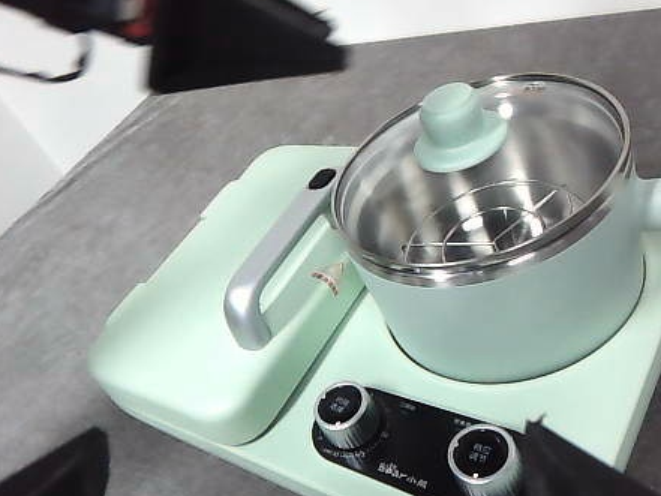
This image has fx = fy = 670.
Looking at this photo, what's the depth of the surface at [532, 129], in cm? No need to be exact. 37cm
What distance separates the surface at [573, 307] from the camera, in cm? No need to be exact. 34cm
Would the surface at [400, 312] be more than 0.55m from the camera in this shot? No
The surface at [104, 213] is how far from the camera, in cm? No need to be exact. 85cm
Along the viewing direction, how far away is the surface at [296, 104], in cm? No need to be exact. 85cm
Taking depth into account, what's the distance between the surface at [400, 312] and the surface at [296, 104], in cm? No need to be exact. 53cm
